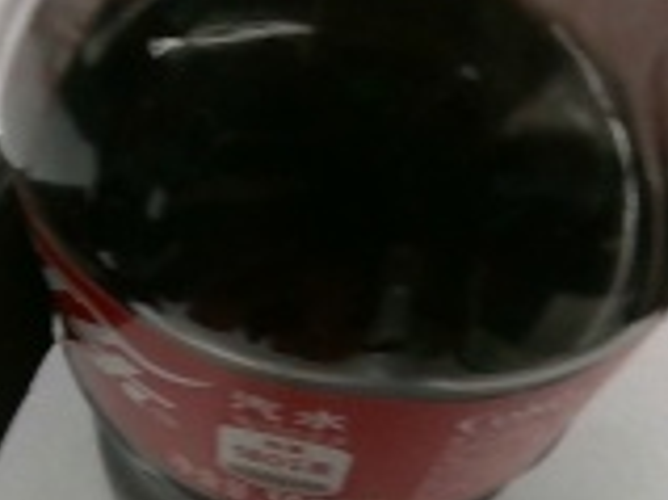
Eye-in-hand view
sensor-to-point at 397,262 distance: 0.072 m
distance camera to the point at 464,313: 0.073 m
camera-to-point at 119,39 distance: 0.074 m
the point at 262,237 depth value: 0.072 m
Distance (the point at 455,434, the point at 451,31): 0.034 m
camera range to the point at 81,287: 0.078 m
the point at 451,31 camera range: 0.074 m
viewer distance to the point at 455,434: 0.080 m
